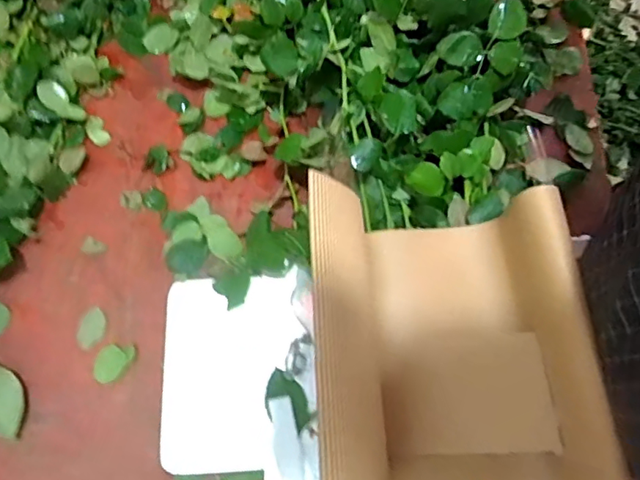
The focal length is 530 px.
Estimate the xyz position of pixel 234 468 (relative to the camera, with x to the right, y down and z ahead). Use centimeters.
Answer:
(-7.8, 20.4, 50.0)

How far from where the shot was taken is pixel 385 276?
465mm

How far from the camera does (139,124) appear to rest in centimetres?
62.1

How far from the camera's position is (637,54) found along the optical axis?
1594mm

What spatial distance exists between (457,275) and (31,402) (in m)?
0.42

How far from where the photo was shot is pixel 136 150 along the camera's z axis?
0.61 metres

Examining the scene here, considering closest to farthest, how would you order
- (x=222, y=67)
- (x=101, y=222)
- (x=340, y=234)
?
1. (x=340, y=234)
2. (x=101, y=222)
3. (x=222, y=67)

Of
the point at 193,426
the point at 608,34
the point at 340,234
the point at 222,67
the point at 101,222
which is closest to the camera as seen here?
the point at 340,234

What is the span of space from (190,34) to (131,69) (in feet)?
0.29

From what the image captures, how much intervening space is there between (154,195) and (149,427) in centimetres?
24.2

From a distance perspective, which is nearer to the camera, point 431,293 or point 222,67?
point 431,293

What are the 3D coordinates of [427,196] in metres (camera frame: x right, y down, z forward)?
(0.097, -0.041, 0.489)

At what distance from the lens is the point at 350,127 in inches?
20.60

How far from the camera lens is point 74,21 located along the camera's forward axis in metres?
0.62

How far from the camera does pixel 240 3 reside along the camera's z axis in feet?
2.15

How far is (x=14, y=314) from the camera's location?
551mm

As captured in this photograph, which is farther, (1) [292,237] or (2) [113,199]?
(2) [113,199]

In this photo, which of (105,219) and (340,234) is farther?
(105,219)

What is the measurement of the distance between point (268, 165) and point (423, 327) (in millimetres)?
266

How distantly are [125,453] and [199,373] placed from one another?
10.0 centimetres

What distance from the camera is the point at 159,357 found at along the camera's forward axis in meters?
0.54

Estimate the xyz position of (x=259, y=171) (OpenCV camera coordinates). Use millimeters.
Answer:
(-71, -80, 607)

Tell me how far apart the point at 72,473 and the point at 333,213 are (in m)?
0.36
